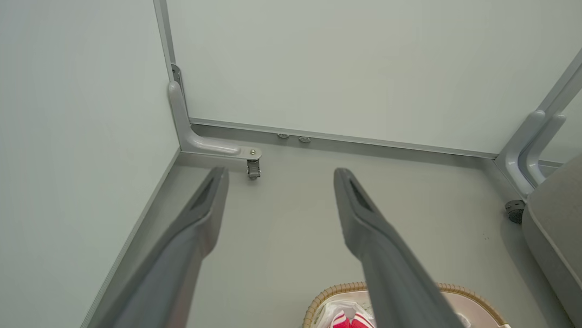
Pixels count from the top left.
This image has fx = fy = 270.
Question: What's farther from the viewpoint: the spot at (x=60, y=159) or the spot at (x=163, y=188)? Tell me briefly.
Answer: It would be the spot at (x=163, y=188).

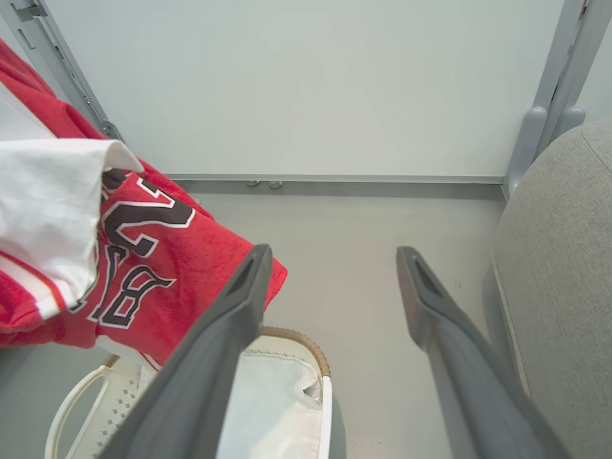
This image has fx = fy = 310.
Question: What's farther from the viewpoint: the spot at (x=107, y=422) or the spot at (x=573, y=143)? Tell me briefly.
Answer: It would be the spot at (x=107, y=422).

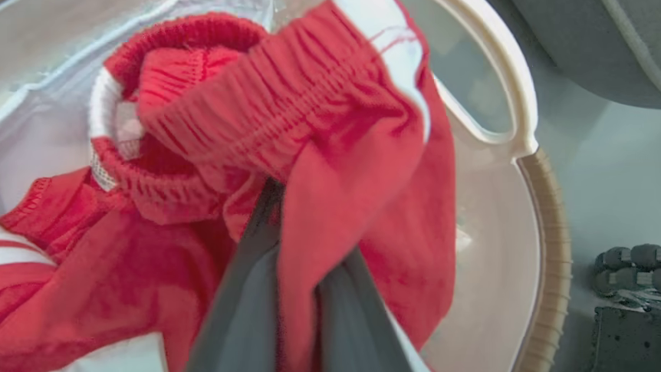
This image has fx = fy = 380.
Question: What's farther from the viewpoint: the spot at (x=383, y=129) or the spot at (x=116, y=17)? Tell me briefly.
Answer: It would be the spot at (x=116, y=17).

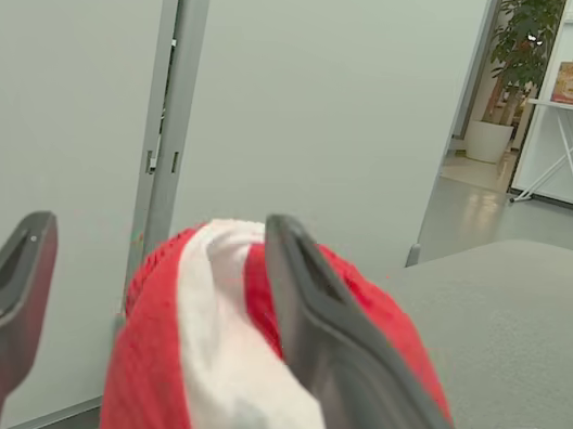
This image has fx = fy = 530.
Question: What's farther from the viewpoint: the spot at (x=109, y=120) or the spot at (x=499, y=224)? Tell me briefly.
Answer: It would be the spot at (x=499, y=224).

